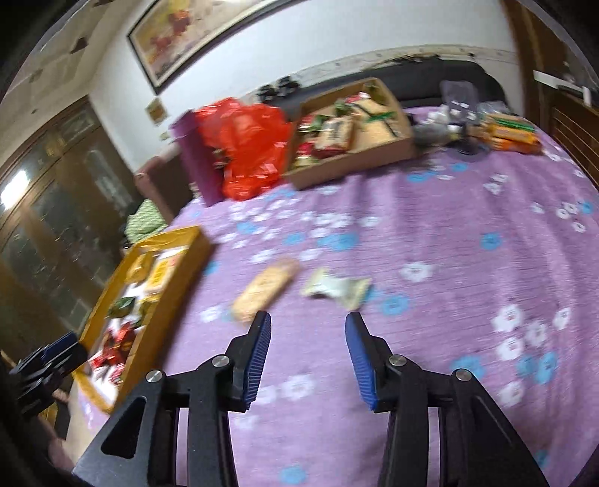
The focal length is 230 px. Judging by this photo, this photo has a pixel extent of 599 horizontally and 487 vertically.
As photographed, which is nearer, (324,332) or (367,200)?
(324,332)

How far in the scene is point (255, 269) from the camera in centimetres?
28.0

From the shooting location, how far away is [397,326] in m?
0.168

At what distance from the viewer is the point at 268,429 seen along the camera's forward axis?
14.3 centimetres

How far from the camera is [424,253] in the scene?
20.2cm

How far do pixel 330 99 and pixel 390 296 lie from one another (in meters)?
0.498

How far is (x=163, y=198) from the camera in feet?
4.016

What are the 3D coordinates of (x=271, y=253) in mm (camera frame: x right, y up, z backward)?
(-43, 6, -289)

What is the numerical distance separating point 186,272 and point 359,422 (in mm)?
285

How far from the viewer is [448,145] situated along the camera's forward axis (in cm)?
31.4

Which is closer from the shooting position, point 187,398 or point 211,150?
point 187,398

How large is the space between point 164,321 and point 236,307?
11.3 centimetres

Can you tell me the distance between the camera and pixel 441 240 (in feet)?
0.664

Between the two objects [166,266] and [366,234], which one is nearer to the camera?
[366,234]

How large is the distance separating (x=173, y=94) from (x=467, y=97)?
98.37 inches

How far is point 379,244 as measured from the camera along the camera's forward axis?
0.764 ft

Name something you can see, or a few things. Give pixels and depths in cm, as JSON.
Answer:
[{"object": "small crumpled white packet", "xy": [335, 287], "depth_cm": 20.0}, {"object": "purple flowered tablecloth", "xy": [431, 232], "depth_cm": 21.4}, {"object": "flat tan cracker packet", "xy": [266, 289], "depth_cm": 23.8}]

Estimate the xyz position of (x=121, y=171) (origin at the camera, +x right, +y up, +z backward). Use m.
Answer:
(-2.662, 1.239, -2.368)
